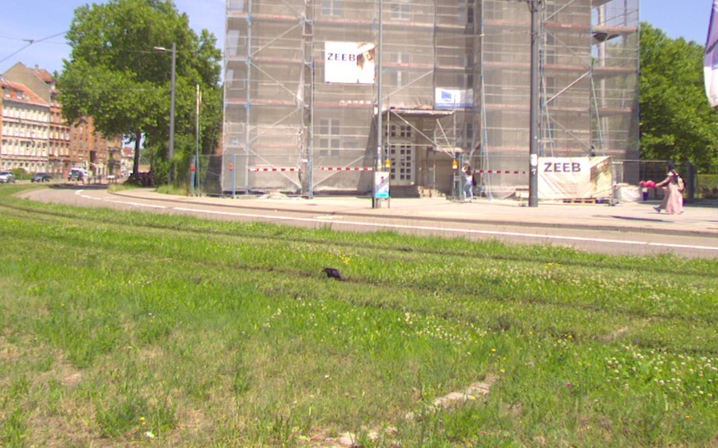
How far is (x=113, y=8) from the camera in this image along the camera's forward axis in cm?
5598

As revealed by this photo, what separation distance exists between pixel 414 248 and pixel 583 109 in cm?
2605

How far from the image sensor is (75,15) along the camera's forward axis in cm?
5885

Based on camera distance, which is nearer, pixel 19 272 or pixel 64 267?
pixel 19 272

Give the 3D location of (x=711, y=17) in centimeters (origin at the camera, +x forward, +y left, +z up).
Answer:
(1752, -881, 503)

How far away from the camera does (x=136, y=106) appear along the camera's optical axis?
178 ft

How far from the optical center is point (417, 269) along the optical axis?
10.1m

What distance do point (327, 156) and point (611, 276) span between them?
26514 mm

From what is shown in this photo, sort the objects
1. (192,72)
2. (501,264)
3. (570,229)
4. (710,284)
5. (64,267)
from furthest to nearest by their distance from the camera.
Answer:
(192,72), (570,229), (501,264), (64,267), (710,284)

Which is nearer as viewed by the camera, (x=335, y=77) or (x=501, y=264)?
(x=501, y=264)

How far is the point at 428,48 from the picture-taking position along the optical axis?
36002 mm

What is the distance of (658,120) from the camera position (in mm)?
59989

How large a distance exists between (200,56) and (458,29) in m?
31.4

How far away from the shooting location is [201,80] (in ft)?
207

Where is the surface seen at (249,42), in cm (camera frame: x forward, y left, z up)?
(3271, 520, 833)

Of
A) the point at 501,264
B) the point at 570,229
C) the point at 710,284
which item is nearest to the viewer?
the point at 710,284

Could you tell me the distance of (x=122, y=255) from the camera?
12242 mm

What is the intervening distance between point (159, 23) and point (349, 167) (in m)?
29.1

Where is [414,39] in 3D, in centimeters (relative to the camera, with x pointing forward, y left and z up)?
(3591, -289, 924)

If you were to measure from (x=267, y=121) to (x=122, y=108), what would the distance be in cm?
2329

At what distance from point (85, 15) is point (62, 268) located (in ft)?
183

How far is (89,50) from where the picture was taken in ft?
182

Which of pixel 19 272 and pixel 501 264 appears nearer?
pixel 19 272
